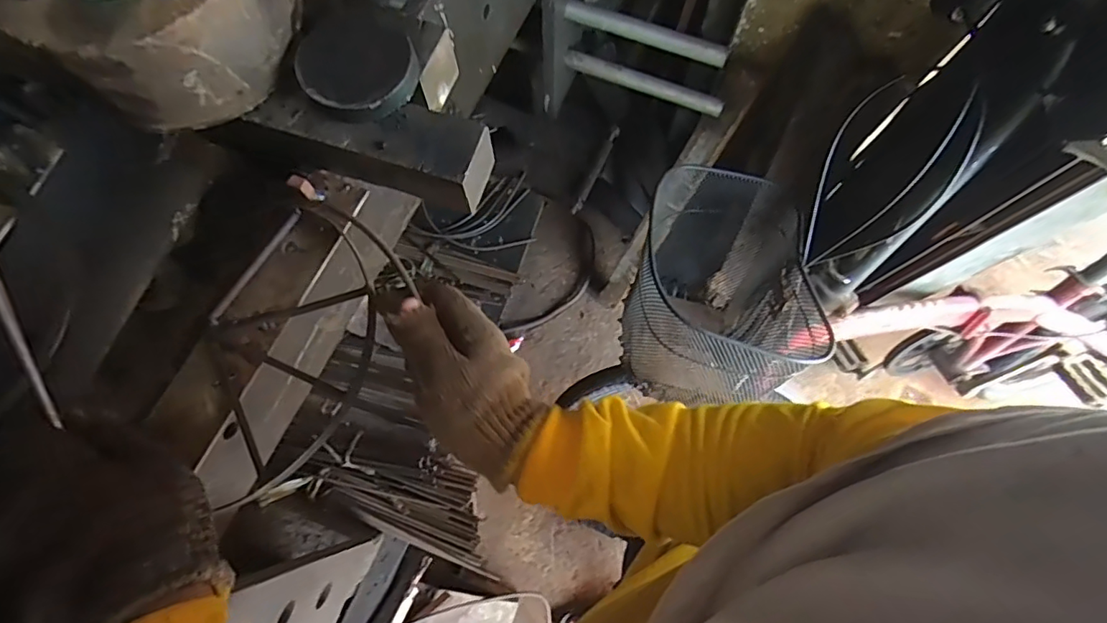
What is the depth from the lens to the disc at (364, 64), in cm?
38.7
